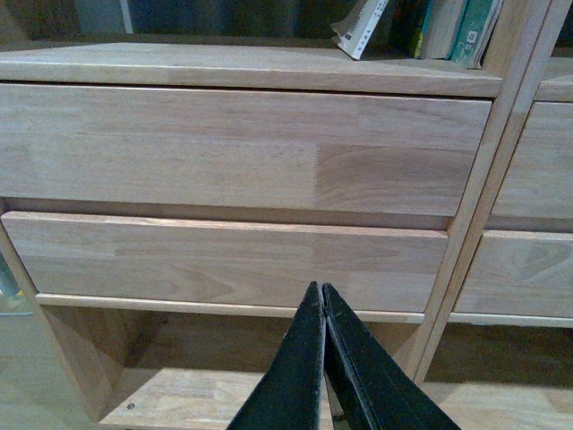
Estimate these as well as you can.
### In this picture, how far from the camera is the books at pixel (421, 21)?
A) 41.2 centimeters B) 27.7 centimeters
A

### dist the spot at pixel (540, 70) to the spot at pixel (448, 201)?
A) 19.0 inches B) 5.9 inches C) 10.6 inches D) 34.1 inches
B

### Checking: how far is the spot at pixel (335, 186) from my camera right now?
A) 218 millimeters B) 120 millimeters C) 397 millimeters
C

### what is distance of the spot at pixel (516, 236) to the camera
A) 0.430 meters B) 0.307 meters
A

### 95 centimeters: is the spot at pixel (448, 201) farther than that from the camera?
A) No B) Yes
A

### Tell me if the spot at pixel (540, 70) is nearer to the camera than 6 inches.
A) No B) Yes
A

